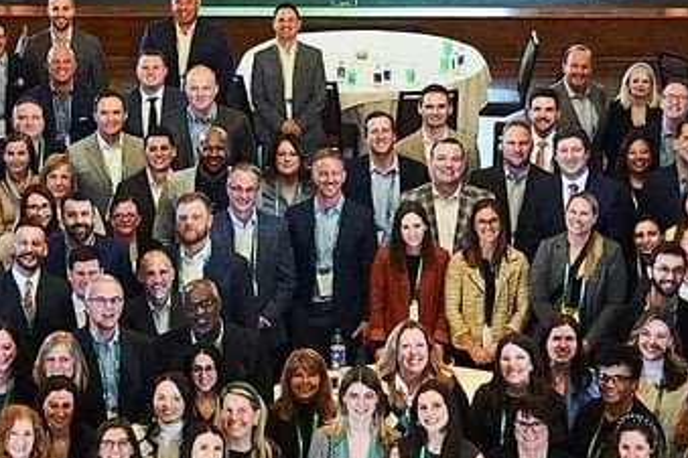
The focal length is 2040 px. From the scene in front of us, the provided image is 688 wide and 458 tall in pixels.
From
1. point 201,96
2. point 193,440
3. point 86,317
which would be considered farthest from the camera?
point 201,96

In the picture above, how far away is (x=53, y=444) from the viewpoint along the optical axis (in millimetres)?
6604

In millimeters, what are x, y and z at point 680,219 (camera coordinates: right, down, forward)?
(1457, -39, 8804)

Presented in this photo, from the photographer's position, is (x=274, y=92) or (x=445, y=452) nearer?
(x=445, y=452)

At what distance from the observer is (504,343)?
6.75m

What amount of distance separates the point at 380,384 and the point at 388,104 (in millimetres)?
5464

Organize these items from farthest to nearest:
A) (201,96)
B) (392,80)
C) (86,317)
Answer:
(392,80) > (201,96) > (86,317)

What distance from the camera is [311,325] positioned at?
27.9ft

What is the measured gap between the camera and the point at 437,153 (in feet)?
27.6

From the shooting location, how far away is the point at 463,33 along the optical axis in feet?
51.5

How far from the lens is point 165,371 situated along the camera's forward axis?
23.4 ft

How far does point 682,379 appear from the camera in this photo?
6970 millimetres

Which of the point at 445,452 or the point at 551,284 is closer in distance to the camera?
the point at 445,452

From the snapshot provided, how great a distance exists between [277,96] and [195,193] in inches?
110

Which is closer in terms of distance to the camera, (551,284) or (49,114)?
(551,284)

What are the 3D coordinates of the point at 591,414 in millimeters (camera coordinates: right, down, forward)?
(825, 618, 6806)

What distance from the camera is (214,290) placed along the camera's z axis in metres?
7.26

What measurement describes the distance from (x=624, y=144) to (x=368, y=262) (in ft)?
5.41

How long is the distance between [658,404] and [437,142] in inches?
90.3

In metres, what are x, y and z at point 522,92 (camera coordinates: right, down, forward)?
(1.09, -0.84, 12.42)

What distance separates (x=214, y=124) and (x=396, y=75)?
286cm

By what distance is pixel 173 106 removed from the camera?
985cm

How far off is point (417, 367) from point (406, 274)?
132cm
